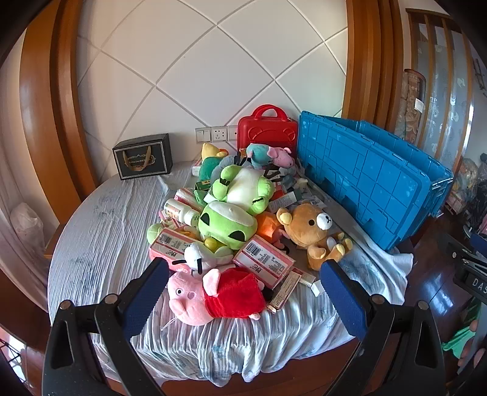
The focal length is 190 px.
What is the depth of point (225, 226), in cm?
41.3
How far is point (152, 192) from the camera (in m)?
0.719
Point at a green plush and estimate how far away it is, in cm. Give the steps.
Position in the image: (225, 221)
Opposite edges: (200, 216), (254, 234)
Span in the image = √((254 − 200)² + (234 − 216)²) = 57 px
Actual span ≈ 13.6 cm
Depth = focal length × actual span ÷ span in the image = 190 × 13.6 ÷ 57 = 45.3 cm
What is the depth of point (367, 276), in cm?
42.5
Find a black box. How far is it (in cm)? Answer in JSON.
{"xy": [129, 153], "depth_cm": 71.7}
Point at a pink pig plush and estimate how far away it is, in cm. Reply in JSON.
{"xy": [230, 293], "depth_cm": 32.7}
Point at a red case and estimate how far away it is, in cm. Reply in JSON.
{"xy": [278, 131], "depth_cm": 79.3}
